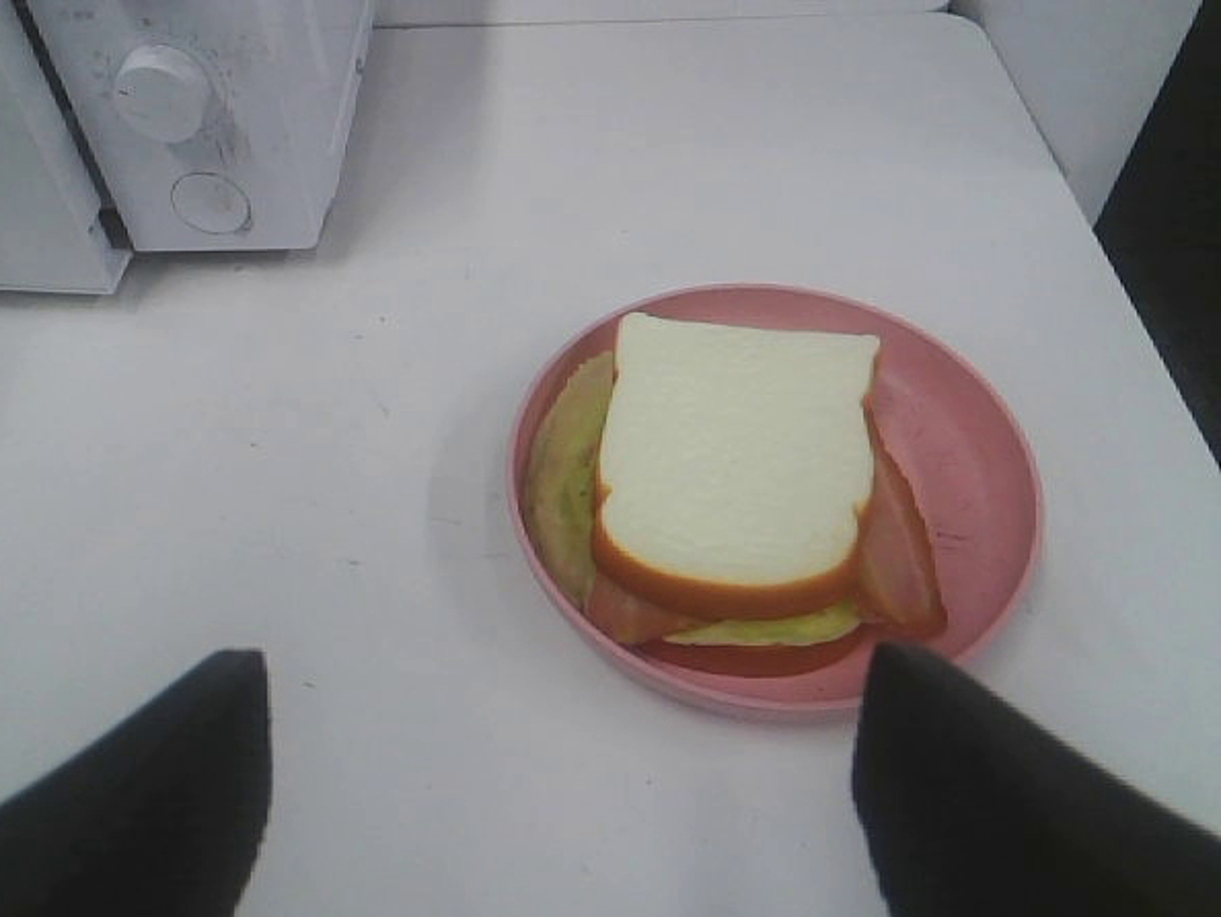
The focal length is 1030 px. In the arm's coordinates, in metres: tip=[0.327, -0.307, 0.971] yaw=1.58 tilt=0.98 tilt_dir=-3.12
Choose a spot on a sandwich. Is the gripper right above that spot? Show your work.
Sandwich: at (728, 463)
Going straight down, the gripper lands: below the picture
Gap right in the picture ~ 0.063 m
Gap up in the picture ~ 0.172 m
Picture right, in the arm's axes = (cos(yaw), sin(yaw)) = (cos(1.58), sin(1.58)) = (-0.009, 1.000)
Picture up, in the arm's axes = (-sin(yaw), cos(yaw)) = (-1.000, -0.009)
Move = gap right * picture right + gap up * picture up = 0.063 * (-0.009, 1.000) + 0.172 * (-1.000, -0.009) = (-0.173, 0.061) m
New position = tip + move = (0.327, -0.307) + (-0.173, 0.061) = (0.154, -0.246) m
Distance to move = sqrt((-0.173)**2 + 0.061**2) = 0.183 m
Lined up (within 0.02 m)? 0.183 >= 0.02, so no
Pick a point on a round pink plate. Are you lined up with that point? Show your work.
Round pink plate: at (981, 471)
Going straight down, the gripper lands: below the picture
Gap right in the picture ~ 0.174 m
Gap up in the picture ~ 0.194 m
Picture right, in the arm's axes = (cos(yaw), sin(yaw)) = (cos(1.58), sin(1.58)) = (-0.009, 1.000)
Picture up, in the arm's axes = (-sin(yaw), cos(yaw)) = (-1.000, -0.009)
Move = gap right * picture right + gap up * picture up = 0.174 * (-0.009, 1.000) + 0.194 * (-1.000, -0.009) = (-0.196, 0.172) m
New position = tip + move = (0.327, -0.307) + (-0.196, 0.172) = (0.131, -0.135) m
Distance to move = sqrt((-0.196)**2 + 0.172**2) = 0.261 m
Lined up (within 0.02 m)? 0.261 >= 0.02, so no
